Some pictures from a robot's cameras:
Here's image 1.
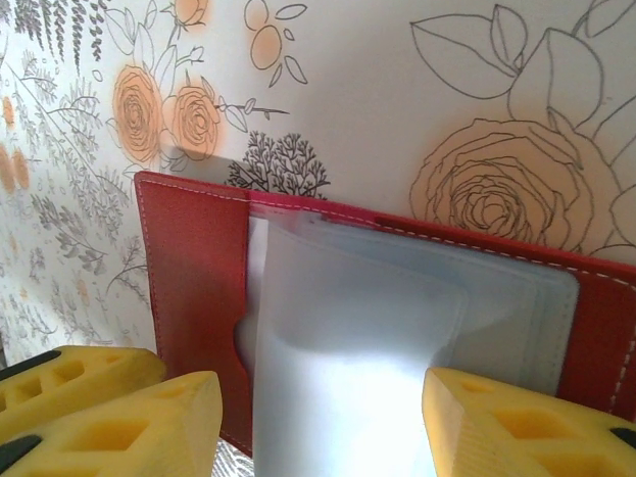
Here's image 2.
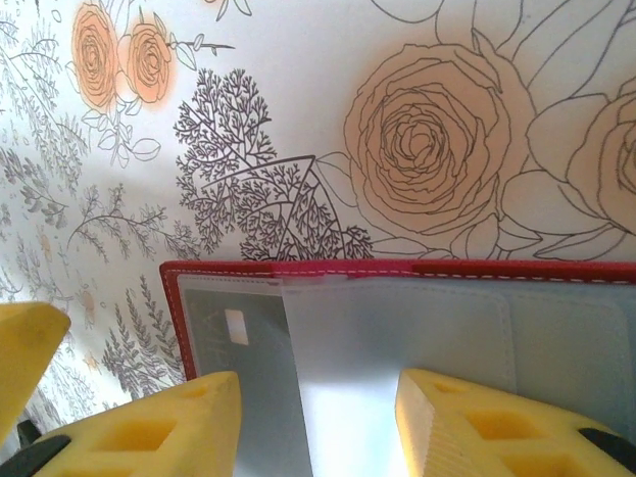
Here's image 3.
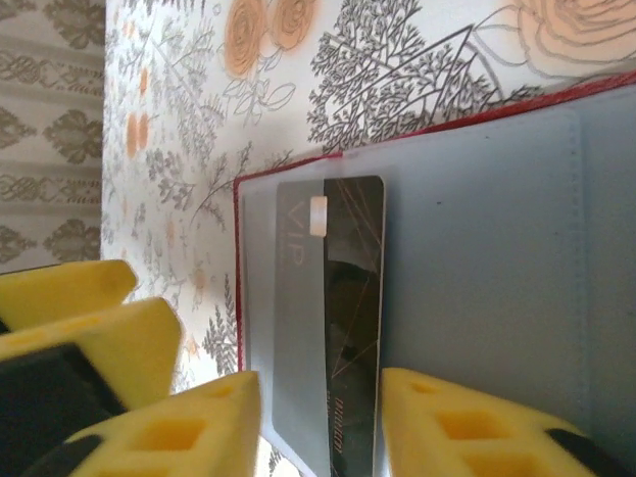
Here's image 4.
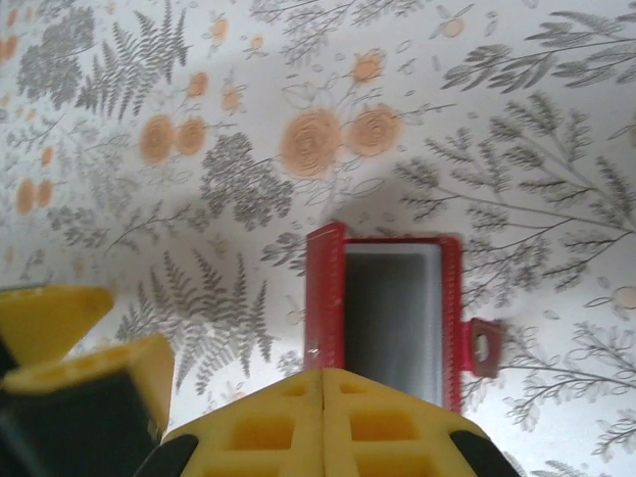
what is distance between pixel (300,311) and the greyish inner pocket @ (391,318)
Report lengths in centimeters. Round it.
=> Estimated: 6 cm.
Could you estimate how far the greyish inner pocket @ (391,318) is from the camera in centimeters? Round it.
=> Looks like 20 cm.
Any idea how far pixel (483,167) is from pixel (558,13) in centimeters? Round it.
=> It comes to 7 cm.
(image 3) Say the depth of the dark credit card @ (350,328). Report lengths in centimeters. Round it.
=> 11 cm from the camera.
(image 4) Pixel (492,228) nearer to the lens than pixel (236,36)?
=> yes
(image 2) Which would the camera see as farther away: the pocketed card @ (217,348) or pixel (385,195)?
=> The pocketed card @ (217,348) is farther.
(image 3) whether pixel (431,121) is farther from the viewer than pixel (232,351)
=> no
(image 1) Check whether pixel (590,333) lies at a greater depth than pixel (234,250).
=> no
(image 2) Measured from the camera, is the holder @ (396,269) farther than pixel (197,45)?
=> no
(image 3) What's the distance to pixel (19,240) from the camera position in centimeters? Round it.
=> Roughly 50 cm from the viewpoint.
